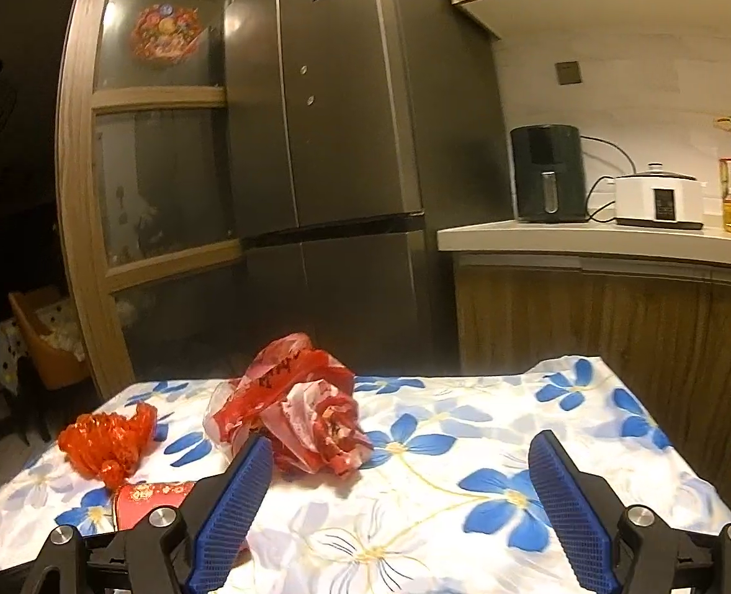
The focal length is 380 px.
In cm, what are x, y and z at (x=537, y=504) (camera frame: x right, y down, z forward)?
(12.2, 14.7, 22.6)

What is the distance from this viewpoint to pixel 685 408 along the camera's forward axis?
0.60 meters

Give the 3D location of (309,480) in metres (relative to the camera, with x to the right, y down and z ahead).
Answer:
(-0.049, 0.150, 0.290)

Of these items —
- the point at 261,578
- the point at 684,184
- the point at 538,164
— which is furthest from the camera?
the point at 538,164

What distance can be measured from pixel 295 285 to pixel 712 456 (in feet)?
4.05

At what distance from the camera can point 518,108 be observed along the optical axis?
1.22 metres

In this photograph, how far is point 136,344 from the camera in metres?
1.10

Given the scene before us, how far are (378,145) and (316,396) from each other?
0.69 m

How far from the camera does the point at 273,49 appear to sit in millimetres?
982

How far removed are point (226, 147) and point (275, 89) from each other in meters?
0.43

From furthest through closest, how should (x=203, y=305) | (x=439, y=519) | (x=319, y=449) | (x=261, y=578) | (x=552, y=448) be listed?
1. (x=203, y=305)
2. (x=319, y=449)
3. (x=439, y=519)
4. (x=261, y=578)
5. (x=552, y=448)

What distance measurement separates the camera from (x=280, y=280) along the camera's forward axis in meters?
1.20

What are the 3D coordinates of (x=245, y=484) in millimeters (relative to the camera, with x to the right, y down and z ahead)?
(-34, 50, 92)

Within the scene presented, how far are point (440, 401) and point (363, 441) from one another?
5.67 inches

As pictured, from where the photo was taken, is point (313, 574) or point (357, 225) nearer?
point (313, 574)

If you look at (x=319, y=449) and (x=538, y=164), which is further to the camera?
(x=538, y=164)

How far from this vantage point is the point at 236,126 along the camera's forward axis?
1.19 m

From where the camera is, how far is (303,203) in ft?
3.41

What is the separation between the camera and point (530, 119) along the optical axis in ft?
3.94

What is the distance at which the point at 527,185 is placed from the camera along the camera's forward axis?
1031mm

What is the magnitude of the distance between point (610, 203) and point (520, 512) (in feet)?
3.76

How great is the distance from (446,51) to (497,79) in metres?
0.40

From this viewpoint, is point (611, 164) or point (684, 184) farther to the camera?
point (611, 164)
